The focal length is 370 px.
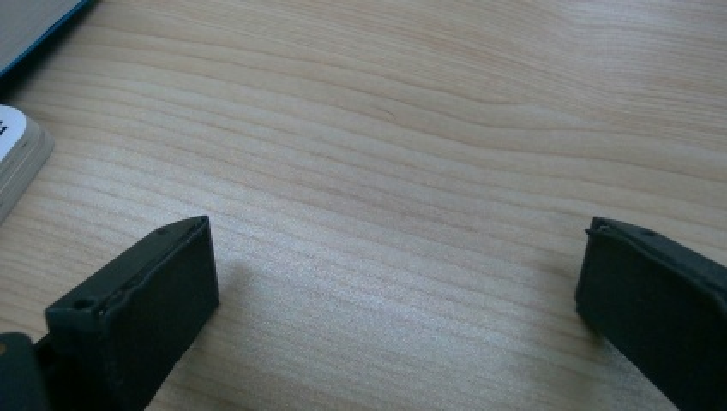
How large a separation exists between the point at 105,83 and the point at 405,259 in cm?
12.0

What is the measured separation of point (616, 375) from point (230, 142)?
123mm

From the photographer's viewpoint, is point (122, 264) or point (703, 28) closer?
point (122, 264)

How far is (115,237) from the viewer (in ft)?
0.342

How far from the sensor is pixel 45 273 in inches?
3.91

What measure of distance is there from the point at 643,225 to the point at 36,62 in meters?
0.208

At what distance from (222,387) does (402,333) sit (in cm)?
4.5

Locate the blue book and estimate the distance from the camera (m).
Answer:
(33, 26), 0.125 m

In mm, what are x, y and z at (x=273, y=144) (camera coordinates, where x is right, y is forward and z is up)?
(-28, 118, 19)

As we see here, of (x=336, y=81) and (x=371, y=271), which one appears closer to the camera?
(x=371, y=271)

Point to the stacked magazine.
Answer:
[14, 158]

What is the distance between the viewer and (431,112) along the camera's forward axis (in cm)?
12.3

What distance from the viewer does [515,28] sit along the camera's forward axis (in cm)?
14.1

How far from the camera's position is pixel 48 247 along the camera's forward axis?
103 millimetres

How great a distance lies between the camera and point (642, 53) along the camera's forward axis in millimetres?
135

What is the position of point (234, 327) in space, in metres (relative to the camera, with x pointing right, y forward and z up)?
(-0.032, 0.093, -0.031)

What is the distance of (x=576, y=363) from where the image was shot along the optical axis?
9.0 cm

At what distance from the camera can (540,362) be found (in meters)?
0.090

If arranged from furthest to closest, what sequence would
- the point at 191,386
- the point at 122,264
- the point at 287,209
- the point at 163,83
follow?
the point at 163,83
the point at 287,209
the point at 191,386
the point at 122,264
